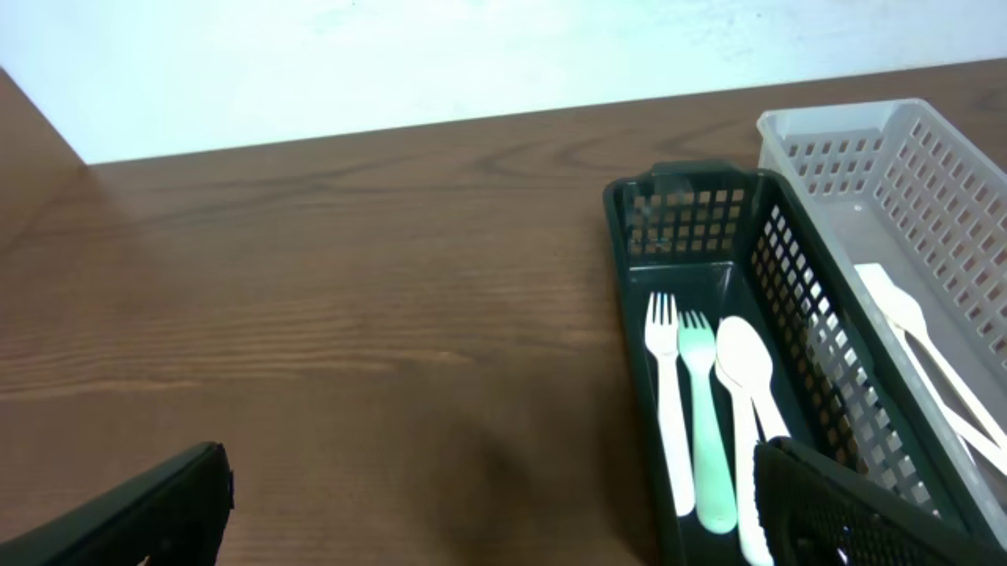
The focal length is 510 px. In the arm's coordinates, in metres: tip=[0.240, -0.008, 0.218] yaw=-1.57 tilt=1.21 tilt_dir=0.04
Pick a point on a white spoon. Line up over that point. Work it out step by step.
White spoon: pixel (743, 354)
Spot straight below the gripper: below the picture
Offset right in the picture ≈ 0.142 m
Offset up in the picture ≈ 0.162 m
Picture right, in the arm's axes = (cos(yaw), sin(yaw)) = (cos(-1.57), sin(-1.57)) = (0.001, -1.000)
Picture up, in the arm's axes = (-sin(yaw), cos(yaw)) = (1.000, 0.001)
Move = offset right · picture right + offset up · picture up = 0.142 · (0.001, -1.000) + 0.162 · (1.000, 0.001) = (0.162, -0.142) m
Goal = tip + move = (0.240, -0.008) + (0.162, -0.142) = (0.402, -0.150) m
Length of the move = √(0.162² + (-0.142)²) = 0.215 m
Already lined up (within 0.02 m)? 0.215 ≥ 0.02, so no
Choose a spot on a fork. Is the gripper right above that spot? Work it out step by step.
Fork: pixel (663, 313)
Spot straight below the gripper: below the picture
Offset right in the picture ≈ 0.098 m
Offset up in the picture ≈ 0.207 m
Picture right, in the arm's axes = (cos(yaw), sin(yaw)) = (cos(-1.57), sin(-1.57)) = (0.001, -1.000)
Picture up, in the arm's axes = (-sin(yaw), cos(yaw)) = (1.000, 0.001)
Move = offset right · picture right + offset up · picture up = 0.098 · (0.001, -1.000) + 0.207 · (1.000, 0.001) = (0.207, -0.098) m
Goal = tip + move = (0.240, -0.008) + (0.207, -0.098) = (0.447, -0.106) m
Length of the move = √(0.207² + (-0.098)²) = 0.229 m
Lined up (within 0.02 m)? 0.229 ≥ 0.02, so no
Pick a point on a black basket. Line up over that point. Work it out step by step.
Black basket: pixel (718, 244)
Spot straight below the gripper: below the picture
Offset right in the picture ≈ 0.150 m
Offset up in the picture ≈ 0.260 m
Picture right, in the arm's axes = (cos(yaw), sin(yaw)) = (cos(-1.57), sin(-1.57)) = (0.001, -1.000)
Picture up, in the arm's axes = (-sin(yaw), cos(yaw)) = (1.000, 0.001)
Move = offset right · picture right + offset up · picture up = 0.150 · (0.001, -1.000) + 0.260 · (1.000, 0.001) = (0.260, -0.150) m
Goal = tip + move = (0.240, -0.008) + (0.260, -0.150) = (0.500, -0.158) m
Length of the move = √(0.260² + (-0.150)²) = 0.300 m
Already lined up (within 0.02 m)? 0.300 ≥ 0.02, so no
